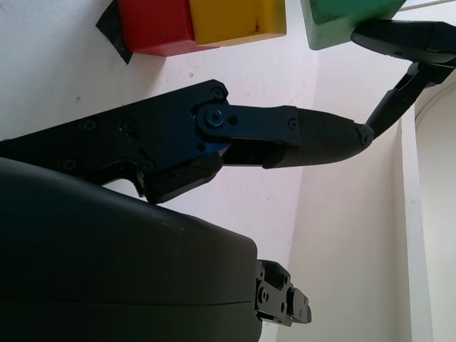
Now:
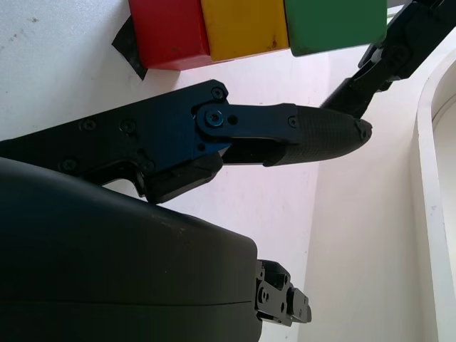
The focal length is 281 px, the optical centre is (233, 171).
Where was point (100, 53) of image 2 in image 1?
[83, 34]
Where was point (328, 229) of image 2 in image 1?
[312, 222]
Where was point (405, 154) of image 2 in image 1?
[389, 150]
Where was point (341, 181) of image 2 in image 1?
[326, 175]
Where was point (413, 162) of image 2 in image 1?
[396, 158]
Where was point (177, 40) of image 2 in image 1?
[162, 24]
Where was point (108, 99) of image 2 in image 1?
[91, 81]
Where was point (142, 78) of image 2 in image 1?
[126, 62]
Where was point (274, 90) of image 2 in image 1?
[261, 82]
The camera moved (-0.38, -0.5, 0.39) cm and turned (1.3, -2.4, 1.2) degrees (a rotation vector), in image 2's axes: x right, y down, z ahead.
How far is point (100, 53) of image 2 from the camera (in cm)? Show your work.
Same point in image 1: (83, 34)
Lens distortion: small
Corrected for the turn = (83, 34) rotated by (-1.3, 2.4, -1.2) degrees = (97, 48)
Disparity in y = 48 − 53 = -5 px, too small to triangulate
Estimated depth ≈ 15.3 cm
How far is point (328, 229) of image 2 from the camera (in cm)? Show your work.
Same point in image 1: (312, 222)
Lens distortion: small
Corrected for the turn = (312, 222) rotated by (-1.3, 2.4, -1.2) degrees = (326, 227)
Disparity in x = 326 − 328 = -2 px, too small to triangulate
Estimated depth ≈ 84.9 cm
